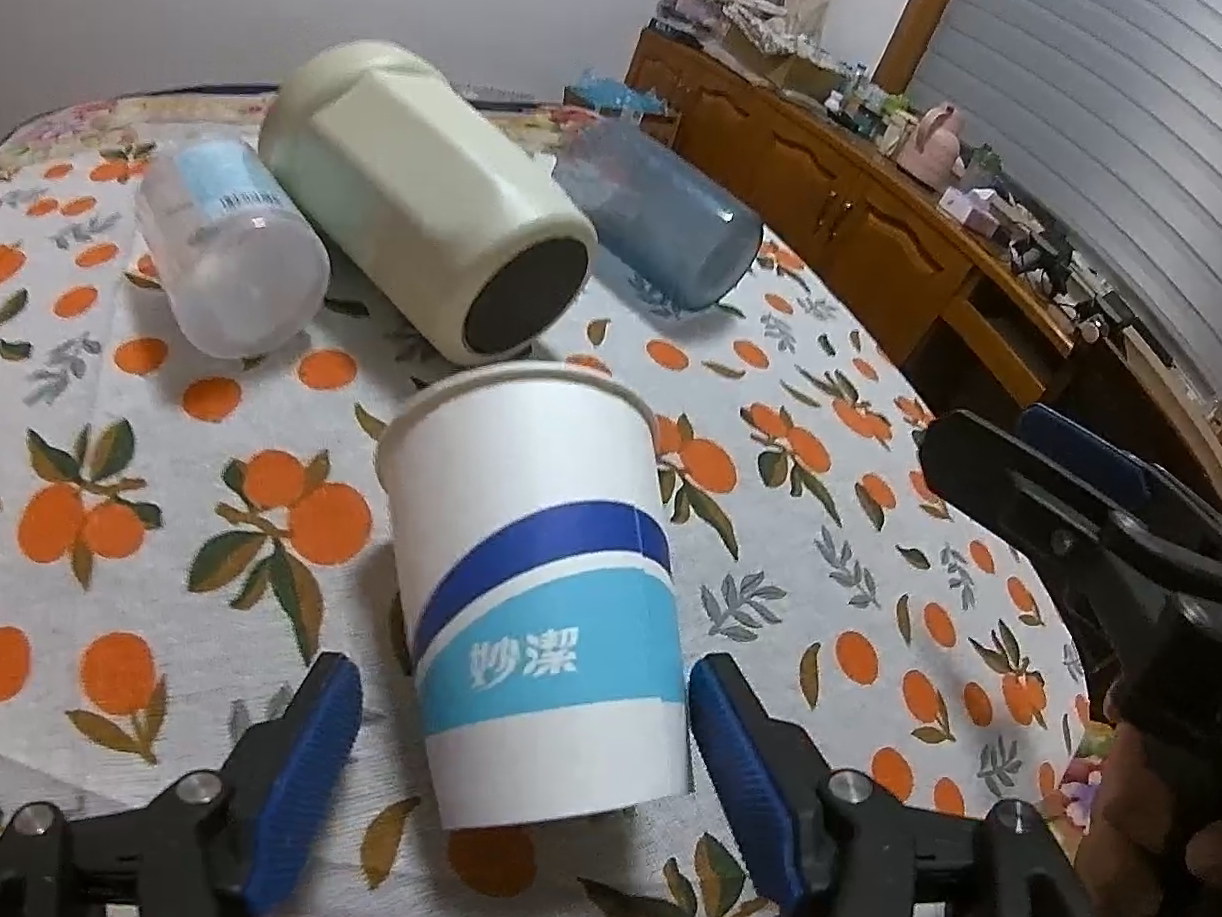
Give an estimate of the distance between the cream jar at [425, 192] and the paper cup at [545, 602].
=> ~14.3 cm
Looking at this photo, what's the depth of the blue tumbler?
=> Roughly 26.6 cm from the viewpoint.
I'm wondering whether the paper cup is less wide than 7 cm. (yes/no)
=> yes
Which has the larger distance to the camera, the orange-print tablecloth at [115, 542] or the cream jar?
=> I think the cream jar.
